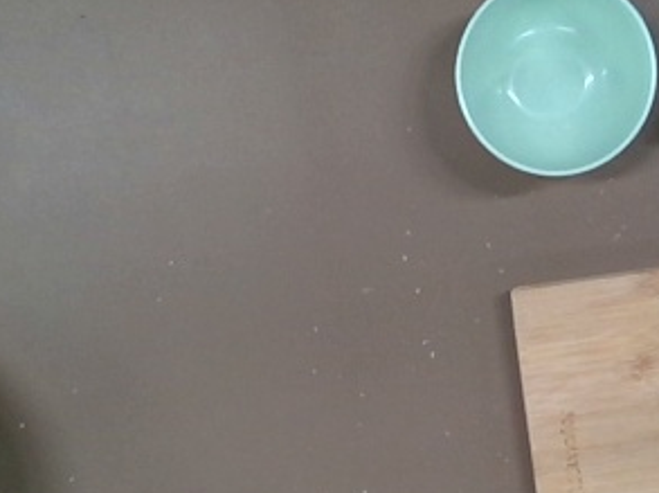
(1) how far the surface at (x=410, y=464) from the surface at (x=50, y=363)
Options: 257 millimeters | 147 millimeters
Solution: 257 millimeters
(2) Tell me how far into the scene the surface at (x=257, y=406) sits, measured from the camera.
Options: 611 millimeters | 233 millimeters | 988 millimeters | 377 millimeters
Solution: 611 millimeters
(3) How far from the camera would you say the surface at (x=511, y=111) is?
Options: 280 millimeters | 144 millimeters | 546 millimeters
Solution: 546 millimeters
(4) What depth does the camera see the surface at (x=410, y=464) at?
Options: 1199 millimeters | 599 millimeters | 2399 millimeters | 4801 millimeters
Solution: 599 millimeters
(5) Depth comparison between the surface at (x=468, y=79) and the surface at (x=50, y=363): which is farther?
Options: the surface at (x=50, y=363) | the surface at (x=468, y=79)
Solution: the surface at (x=50, y=363)
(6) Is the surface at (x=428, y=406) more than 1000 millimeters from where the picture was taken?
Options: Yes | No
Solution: No
